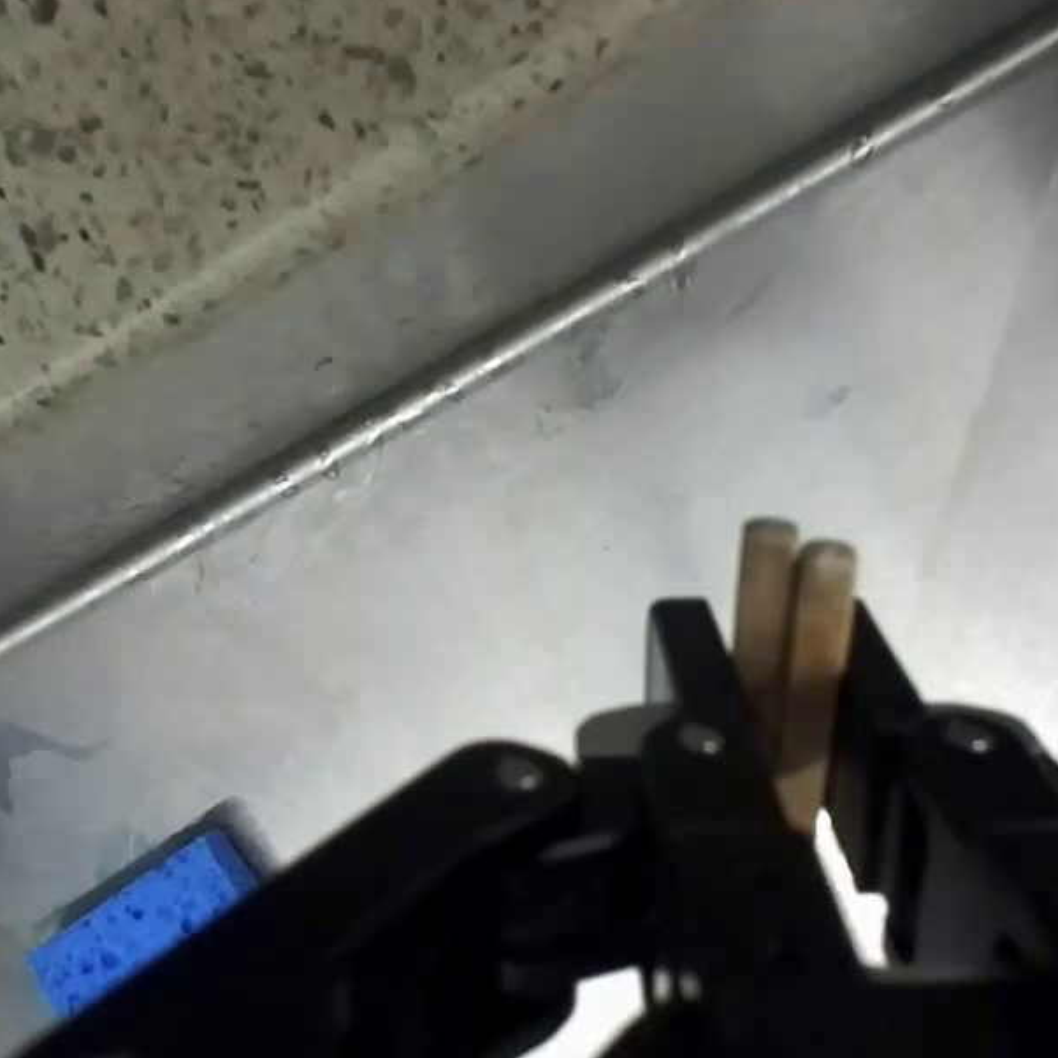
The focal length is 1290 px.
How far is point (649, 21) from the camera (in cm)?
21.7
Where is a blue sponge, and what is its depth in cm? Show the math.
Location: (157, 907)
Edge pixels: (39, 984), (240, 846)
Apparent size = √((240 − 39)² + (984 − 846)²) = 244 px
Actual size ≈ 7.7 cm
Distance = focal length × actual size / apparent size = 1290 × 7.7 / 244 = 40.7 cm
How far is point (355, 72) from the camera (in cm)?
21.8
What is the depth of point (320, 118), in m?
0.22
